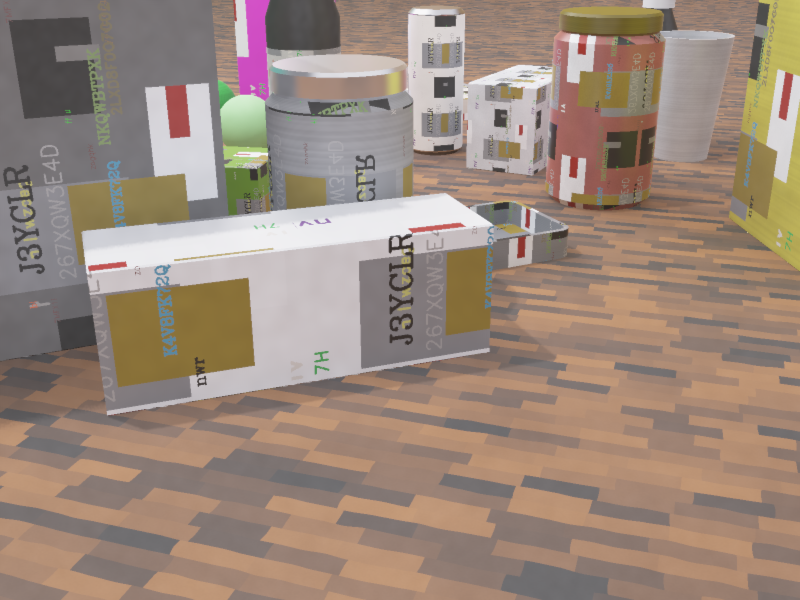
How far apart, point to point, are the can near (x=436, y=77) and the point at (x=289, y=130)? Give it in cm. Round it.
40

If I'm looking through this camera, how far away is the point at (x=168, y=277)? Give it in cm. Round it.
40

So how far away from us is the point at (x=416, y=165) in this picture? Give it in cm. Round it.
84

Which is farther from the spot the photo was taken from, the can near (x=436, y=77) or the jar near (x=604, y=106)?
can

